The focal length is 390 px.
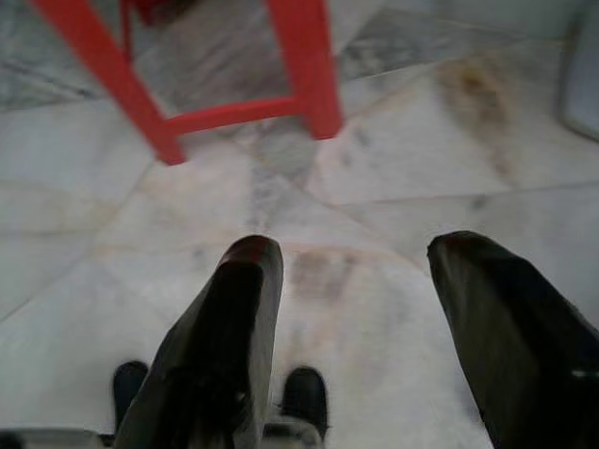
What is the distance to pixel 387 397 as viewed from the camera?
60.6 centimetres

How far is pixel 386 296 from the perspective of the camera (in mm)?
636

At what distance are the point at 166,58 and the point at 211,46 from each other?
3.80 inches

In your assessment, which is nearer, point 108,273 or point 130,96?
point 130,96

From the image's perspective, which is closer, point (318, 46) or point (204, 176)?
point (318, 46)

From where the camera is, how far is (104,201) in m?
0.72

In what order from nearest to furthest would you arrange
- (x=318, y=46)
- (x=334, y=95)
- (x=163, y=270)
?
(x=318, y=46) < (x=334, y=95) < (x=163, y=270)

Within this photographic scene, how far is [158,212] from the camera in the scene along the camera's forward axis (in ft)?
2.29

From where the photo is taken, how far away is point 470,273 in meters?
0.08

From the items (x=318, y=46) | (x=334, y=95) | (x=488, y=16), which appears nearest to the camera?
(x=318, y=46)

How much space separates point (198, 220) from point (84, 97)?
1.269 feet

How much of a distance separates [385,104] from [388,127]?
0.158 ft

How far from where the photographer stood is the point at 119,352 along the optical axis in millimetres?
658

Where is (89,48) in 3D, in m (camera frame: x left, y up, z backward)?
(0.224, 0.187, -0.410)

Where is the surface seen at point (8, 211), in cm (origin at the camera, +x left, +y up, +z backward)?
(56.1, 2.5, -74.9)

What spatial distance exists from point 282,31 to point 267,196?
1.029 feet

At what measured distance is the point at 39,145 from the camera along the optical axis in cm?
78.9

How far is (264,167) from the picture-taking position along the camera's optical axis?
696 millimetres

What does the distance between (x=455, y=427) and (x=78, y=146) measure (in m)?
0.84

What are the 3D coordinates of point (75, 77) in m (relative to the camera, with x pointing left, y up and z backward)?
(0.472, 0.311, -0.814)

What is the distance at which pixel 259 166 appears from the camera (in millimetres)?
698

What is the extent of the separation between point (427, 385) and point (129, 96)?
595mm
